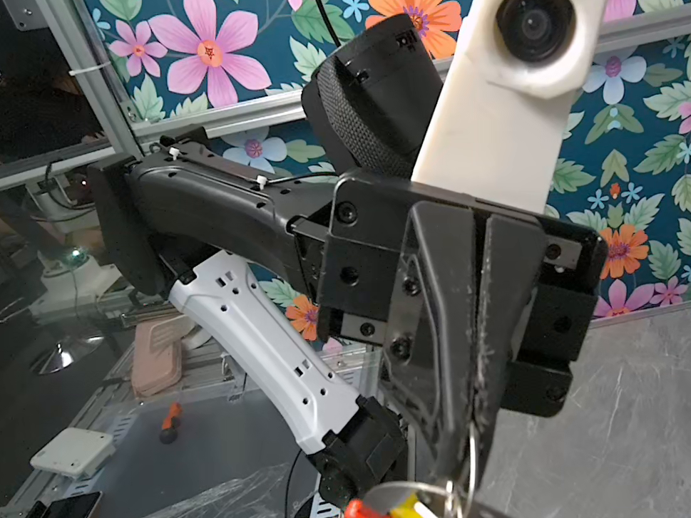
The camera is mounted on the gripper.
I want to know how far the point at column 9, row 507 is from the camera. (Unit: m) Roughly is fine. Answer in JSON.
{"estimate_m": 0.76}
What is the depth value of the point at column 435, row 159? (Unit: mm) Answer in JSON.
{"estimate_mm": 164}
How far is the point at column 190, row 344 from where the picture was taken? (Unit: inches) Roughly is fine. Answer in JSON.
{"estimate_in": 38}
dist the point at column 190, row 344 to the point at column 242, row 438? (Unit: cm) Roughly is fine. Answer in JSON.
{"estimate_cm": 29}
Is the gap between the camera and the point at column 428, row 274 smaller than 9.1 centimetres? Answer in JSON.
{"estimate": false}
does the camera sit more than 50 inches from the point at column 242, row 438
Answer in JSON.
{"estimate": false}
